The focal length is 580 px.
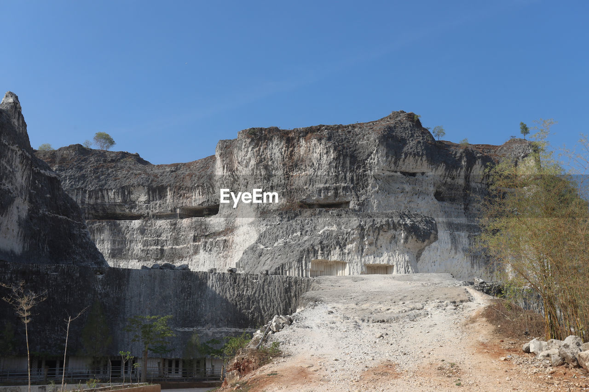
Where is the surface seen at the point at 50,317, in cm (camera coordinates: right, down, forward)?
(-1012, 506, 2425)

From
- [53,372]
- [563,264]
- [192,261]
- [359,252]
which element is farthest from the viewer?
[192,261]

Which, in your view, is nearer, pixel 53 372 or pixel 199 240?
pixel 53 372

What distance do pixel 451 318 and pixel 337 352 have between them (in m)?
4.33

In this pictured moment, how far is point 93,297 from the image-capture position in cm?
2514

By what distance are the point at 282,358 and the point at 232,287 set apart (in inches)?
416

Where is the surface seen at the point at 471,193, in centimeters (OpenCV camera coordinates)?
(1357, -21, 4484)

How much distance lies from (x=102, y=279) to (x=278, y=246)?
13.6 meters

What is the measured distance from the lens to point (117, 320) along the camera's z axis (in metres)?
25.2

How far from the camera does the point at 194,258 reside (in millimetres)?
43406

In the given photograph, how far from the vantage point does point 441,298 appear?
67.6 ft

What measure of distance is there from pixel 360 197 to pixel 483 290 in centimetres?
1986

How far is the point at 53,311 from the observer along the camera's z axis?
80.0ft

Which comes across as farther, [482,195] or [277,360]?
[482,195]

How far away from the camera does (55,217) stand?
3098 cm

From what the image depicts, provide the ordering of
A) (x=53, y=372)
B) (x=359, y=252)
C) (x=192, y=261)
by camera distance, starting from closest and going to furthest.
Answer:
(x=53, y=372), (x=359, y=252), (x=192, y=261)

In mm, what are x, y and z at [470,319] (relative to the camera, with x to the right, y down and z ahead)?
(5346, 3746, 17766)

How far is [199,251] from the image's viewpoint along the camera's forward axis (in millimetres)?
43375

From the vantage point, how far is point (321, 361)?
50.6 ft

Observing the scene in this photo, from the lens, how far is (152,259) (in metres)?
44.9

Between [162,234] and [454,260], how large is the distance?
2208 cm

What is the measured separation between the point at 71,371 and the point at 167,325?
4.20 metres

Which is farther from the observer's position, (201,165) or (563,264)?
(201,165)
